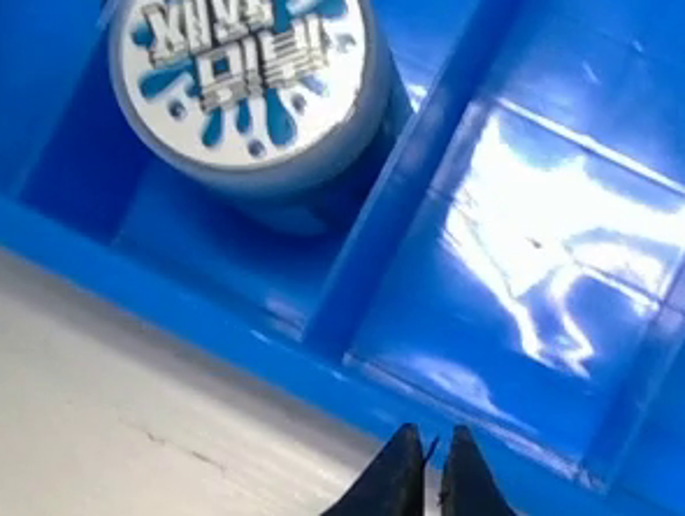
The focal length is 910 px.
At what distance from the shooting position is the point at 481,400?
0.881 ft

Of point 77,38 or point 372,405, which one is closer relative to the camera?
point 372,405

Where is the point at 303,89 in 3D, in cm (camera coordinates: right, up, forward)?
(-0.8, 3.8, 21.6)

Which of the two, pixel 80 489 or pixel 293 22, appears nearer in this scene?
pixel 293 22

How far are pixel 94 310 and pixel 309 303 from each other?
0.070m

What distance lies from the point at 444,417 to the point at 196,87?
96 millimetres

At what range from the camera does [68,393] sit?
0.975 ft

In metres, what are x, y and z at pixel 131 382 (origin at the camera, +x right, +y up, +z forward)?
(-0.065, -0.039, 0.294)

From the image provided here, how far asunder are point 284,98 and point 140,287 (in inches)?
2.11

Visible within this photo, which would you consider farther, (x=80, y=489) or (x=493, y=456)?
(x=80, y=489)

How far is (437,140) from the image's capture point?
26.6 cm

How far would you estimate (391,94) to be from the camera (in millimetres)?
235

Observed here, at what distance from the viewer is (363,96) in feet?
0.708

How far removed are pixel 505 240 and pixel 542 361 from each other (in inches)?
1.50

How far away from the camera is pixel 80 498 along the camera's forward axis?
0.292m

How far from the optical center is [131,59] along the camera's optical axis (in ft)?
0.742

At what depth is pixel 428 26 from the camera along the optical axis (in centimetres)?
28.7

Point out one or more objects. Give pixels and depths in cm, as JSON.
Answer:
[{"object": "round blue-and-white disc", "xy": [244, 73], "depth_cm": 22.0}]
